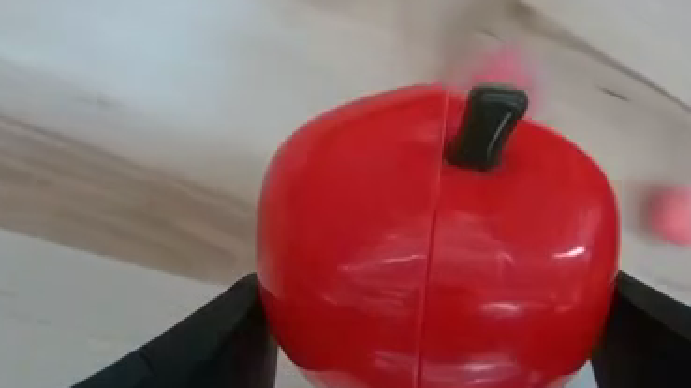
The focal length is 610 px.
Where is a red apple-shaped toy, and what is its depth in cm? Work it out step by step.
Pixel: (439, 227)
Edges: (259, 267), (615, 267)
Size in the image = 615 - 259 = 356 px
Real size ~ 5.0 cm
Distance from the camera = focal length * real size / size in the image = 610 * 5.0 / 356 = 8.6 cm
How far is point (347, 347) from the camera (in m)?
0.083
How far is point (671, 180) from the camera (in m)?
0.268
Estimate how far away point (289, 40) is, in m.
0.189
